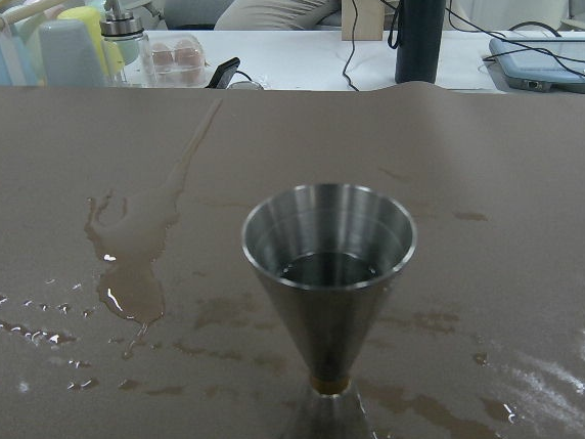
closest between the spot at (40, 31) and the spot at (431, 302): the spot at (431, 302)
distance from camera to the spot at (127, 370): 23.4 cm
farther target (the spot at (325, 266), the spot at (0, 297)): the spot at (0, 297)
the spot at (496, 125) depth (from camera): 44.6 cm
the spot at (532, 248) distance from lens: 30.0 cm
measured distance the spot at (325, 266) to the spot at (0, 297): 22.3 cm
